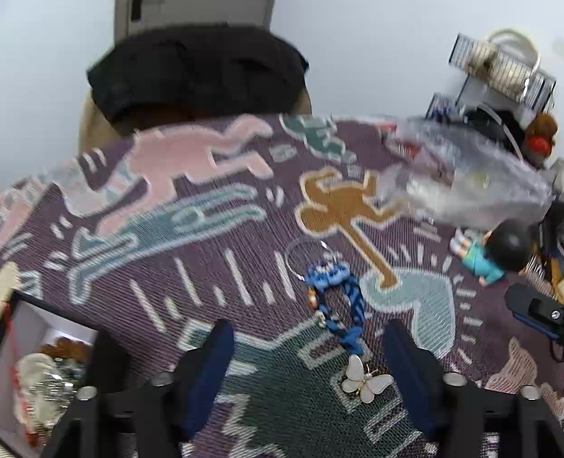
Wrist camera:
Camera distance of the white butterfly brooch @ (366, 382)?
approx. 18.3 centimeters
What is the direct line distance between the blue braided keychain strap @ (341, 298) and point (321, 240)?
approx. 7.0 centimeters
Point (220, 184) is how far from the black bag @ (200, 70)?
approx. 32.8 centimeters
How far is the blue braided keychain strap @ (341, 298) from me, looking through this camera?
approx. 24.3 centimeters
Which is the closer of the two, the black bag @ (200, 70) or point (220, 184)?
point (220, 184)
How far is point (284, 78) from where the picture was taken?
approx. 53.2 centimeters
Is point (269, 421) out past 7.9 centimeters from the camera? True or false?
true
